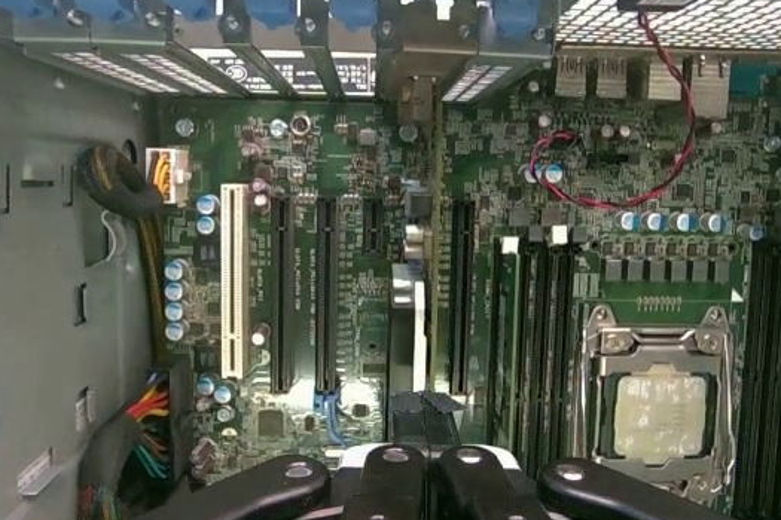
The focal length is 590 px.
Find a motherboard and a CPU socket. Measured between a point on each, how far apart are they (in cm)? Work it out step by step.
Motherboard: pixel (589, 330), depth ≈ 27.5 cm
CPU socket: pixel (655, 384), depth ≈ 27.3 cm
Difference across the image ≈ 3.9 cm
Depth difference = 27.5 − 27.3 = 0.2 cm
Straight-line distance = √(difference across the image² + depth difference²) = √(3.9² + 0.2²) = 3.9 cm
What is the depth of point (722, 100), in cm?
24.0
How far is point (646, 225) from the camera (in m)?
0.268
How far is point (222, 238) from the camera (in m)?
0.254
